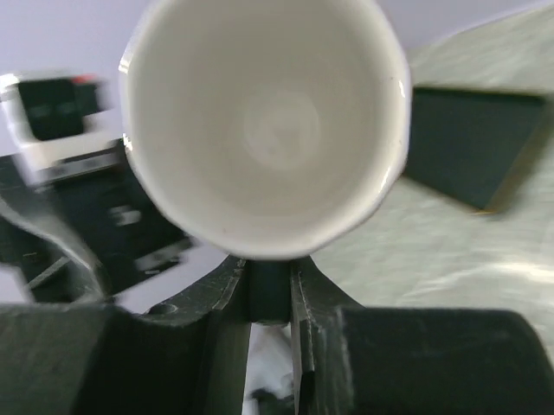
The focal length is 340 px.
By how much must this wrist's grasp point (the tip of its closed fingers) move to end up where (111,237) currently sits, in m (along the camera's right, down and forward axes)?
(-0.108, 0.002, 0.073)

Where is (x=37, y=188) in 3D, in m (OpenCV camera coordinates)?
(-0.143, -0.010, 0.195)

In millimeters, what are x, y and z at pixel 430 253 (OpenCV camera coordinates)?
(232, 76, 535)

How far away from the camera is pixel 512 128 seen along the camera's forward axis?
0.481 meters

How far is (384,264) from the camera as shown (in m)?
0.612

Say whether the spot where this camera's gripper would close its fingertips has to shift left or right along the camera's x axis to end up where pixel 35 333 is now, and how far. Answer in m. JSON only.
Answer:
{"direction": "left", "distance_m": 0.019}

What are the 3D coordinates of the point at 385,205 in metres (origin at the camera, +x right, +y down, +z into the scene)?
(0.198, -0.001, 0.659)

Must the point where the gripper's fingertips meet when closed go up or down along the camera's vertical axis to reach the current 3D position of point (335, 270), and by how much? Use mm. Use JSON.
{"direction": "down", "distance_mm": 119}

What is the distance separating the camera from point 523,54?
1.666ft

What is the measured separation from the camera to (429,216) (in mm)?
560

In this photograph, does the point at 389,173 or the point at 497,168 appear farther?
the point at 497,168

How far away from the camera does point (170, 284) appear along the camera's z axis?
76.8 centimetres

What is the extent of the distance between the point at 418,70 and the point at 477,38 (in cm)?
12.7

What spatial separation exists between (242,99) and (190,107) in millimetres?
19

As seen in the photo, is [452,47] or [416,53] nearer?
[452,47]

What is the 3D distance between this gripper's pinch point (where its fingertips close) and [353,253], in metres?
0.568

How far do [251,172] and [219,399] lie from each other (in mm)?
74

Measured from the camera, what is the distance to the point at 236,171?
117 mm

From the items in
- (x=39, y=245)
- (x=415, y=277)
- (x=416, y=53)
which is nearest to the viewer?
(x=39, y=245)

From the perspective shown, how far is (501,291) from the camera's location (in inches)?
16.77

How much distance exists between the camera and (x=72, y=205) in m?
0.221

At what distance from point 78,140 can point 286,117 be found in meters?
0.190

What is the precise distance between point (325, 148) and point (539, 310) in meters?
0.413

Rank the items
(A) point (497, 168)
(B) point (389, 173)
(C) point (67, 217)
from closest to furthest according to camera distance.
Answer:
(B) point (389, 173)
(C) point (67, 217)
(A) point (497, 168)

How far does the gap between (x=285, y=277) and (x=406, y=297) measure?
50.7cm

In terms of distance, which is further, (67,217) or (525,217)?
(525,217)

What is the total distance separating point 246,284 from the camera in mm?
94
